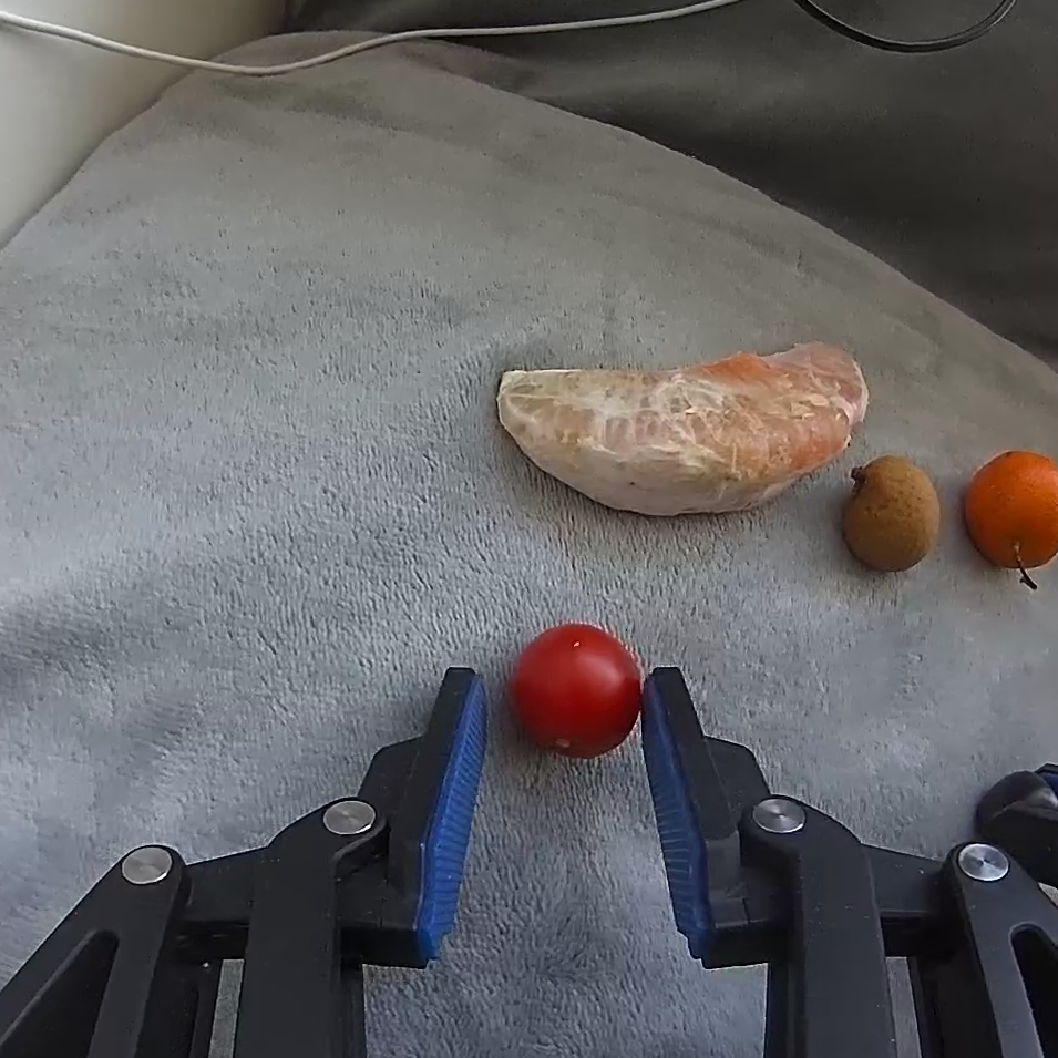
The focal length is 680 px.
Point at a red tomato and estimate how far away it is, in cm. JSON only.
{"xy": [575, 688], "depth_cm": 11.5}
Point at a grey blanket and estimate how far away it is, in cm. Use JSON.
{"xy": [191, 442], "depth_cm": 13.0}
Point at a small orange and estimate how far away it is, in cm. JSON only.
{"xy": [1018, 509], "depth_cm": 16.9}
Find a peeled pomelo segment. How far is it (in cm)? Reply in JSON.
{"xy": [684, 439], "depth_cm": 14.1}
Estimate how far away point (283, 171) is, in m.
0.17
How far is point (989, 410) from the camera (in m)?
0.22
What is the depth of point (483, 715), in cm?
11.9
